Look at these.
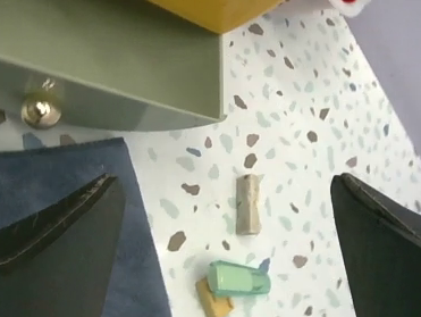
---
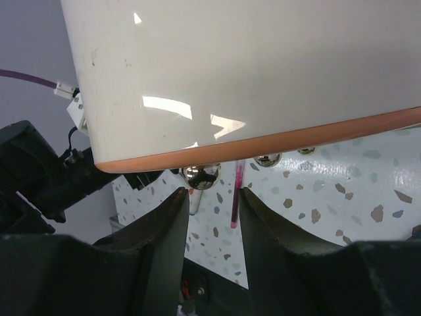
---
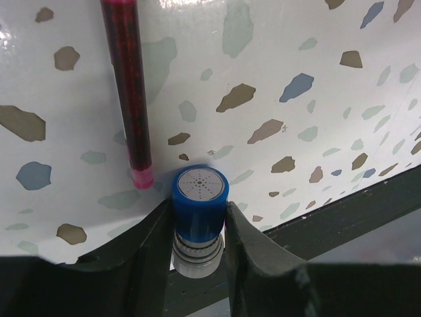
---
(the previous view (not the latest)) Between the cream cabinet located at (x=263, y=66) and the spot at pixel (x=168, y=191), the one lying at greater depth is the spot at pixel (x=168, y=191).
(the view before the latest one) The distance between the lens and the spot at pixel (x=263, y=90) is 3.2 inches.
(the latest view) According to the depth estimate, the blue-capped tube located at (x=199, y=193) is 4.8 inches from the camera.
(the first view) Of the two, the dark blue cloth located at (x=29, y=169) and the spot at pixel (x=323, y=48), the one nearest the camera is the dark blue cloth located at (x=29, y=169).
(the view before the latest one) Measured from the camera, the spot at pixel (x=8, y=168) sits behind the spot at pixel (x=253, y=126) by 7.8 inches.
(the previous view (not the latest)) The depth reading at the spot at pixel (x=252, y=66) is 3.2 inches.
